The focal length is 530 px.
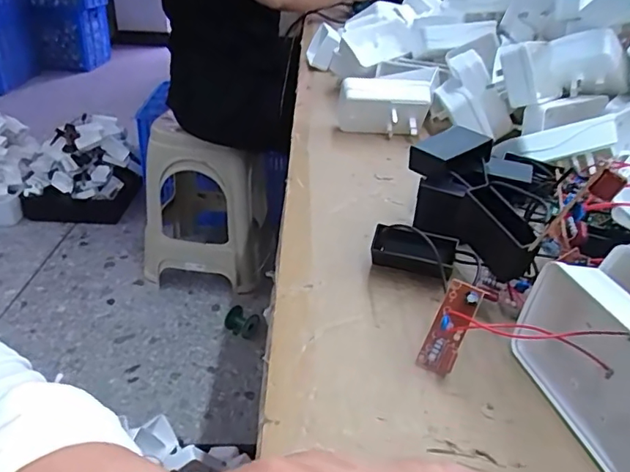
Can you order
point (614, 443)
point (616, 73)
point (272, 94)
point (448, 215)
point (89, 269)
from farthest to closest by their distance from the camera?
1. point (89, 269)
2. point (272, 94)
3. point (616, 73)
4. point (448, 215)
5. point (614, 443)

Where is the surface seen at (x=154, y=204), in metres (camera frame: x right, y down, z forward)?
(-0.463, -0.091, 1.517)

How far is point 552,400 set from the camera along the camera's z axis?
0.241 metres

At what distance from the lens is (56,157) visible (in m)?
1.940

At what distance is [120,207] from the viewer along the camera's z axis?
1979 mm

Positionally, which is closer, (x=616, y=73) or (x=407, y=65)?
(x=616, y=73)

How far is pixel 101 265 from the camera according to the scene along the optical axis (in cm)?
172.2

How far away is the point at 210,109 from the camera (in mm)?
1560

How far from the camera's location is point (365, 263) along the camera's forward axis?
0.337 m

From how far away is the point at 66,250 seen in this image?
1.795 meters

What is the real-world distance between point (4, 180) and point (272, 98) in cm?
116.3

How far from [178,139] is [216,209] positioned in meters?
0.529

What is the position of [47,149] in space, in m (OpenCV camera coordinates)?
(-1.008, -0.326, 1.974)

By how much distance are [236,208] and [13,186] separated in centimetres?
101.7

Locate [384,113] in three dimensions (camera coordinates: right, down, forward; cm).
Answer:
(6.9, -12.3, 53.1)

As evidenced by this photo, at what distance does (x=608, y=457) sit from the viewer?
216 millimetres

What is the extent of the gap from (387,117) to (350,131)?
0.163ft

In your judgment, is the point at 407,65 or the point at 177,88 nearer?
the point at 407,65

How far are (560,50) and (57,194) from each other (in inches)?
75.74

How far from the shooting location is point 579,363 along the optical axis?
24.5 cm

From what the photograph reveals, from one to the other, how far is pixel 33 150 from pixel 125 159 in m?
0.400

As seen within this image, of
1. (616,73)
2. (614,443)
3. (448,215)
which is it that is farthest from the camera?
(616,73)

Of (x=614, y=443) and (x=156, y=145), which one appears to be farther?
(x=156, y=145)
